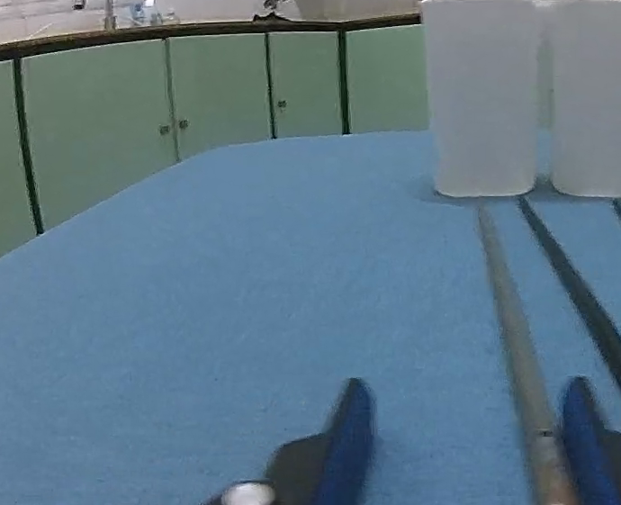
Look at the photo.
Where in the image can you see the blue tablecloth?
(195, 320)
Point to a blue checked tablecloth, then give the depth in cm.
No blue checked tablecloth in view.
